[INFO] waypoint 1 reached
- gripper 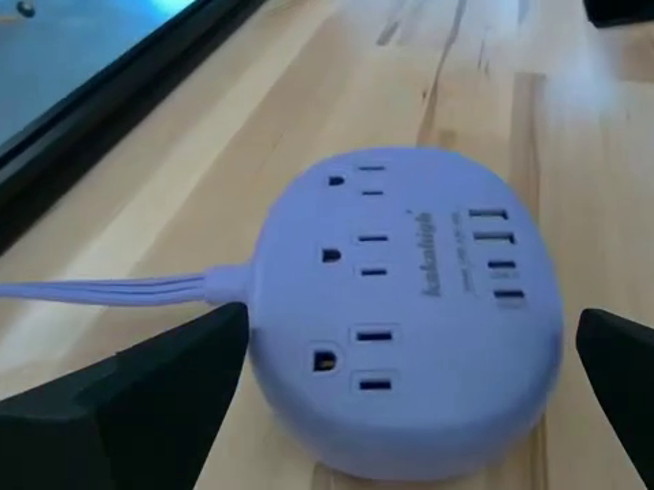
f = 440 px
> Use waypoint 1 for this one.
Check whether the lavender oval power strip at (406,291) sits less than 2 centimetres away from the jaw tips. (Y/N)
Y
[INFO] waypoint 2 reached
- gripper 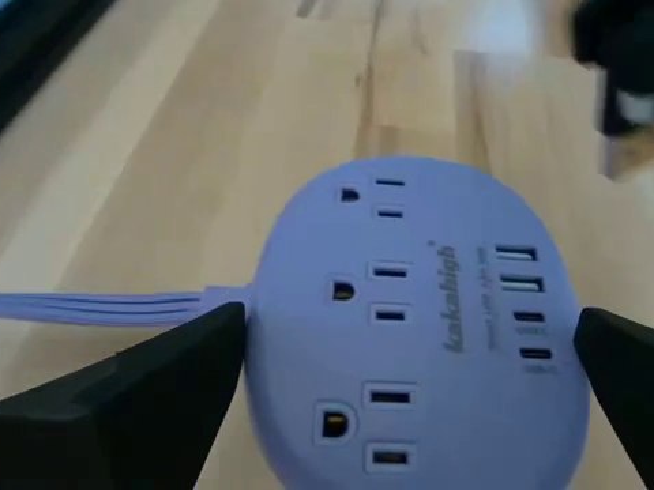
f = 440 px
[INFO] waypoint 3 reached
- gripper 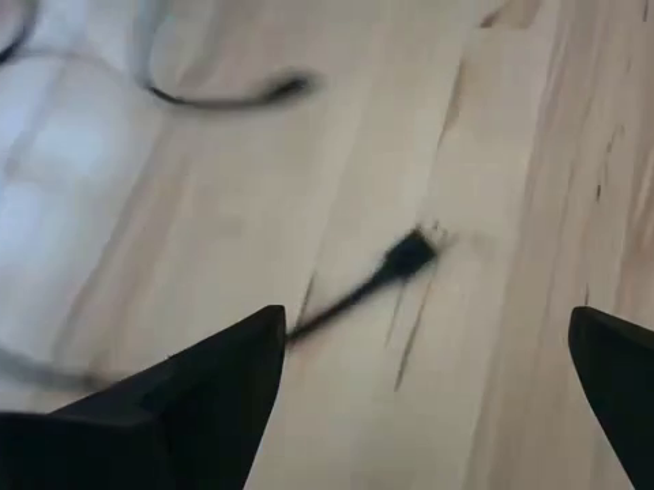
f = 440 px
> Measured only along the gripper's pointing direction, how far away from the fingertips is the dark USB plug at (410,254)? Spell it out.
eleven centimetres
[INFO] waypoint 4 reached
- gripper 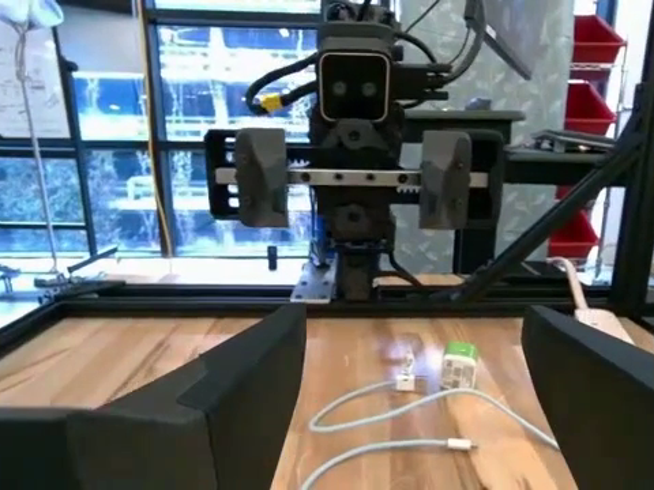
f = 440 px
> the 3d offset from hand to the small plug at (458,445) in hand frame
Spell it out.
right: five centimetres, down: twenty-one centimetres and forward: seventeen centimetres
